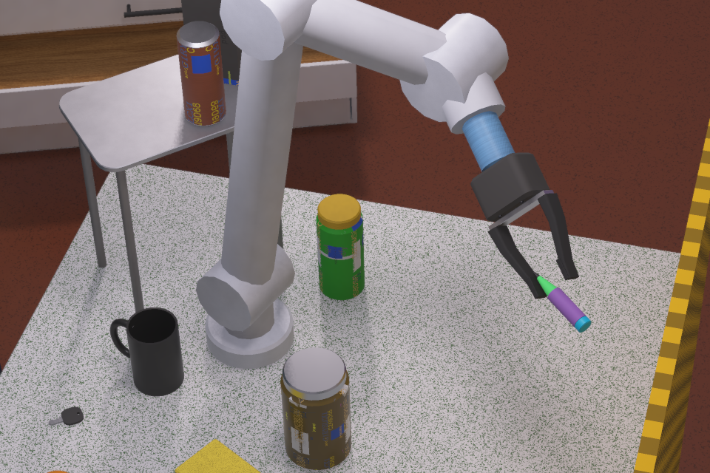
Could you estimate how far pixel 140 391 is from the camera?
257.3 cm

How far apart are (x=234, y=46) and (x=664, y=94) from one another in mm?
1984

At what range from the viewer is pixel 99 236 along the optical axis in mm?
2705

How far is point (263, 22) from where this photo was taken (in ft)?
7.061

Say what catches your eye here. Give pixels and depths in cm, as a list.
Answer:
- can (201,73): 242.8 cm

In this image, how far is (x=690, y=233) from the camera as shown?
7.596 feet

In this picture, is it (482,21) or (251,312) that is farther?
(251,312)

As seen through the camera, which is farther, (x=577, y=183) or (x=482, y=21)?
(x=577, y=183)

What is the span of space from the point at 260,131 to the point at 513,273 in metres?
0.559

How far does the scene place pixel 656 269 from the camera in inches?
107.02

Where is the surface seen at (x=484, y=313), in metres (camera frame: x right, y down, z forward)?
(0.177, 0.105, 2.663)

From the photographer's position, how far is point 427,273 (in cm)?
272.3

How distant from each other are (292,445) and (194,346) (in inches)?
10.04

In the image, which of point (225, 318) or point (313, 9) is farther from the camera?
point (225, 318)

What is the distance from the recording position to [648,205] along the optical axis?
13.268ft

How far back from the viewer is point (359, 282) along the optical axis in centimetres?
267.2

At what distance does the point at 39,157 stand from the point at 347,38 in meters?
2.108

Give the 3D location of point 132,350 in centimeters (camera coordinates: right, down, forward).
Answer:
(-28.7, 14.7, 252.3)
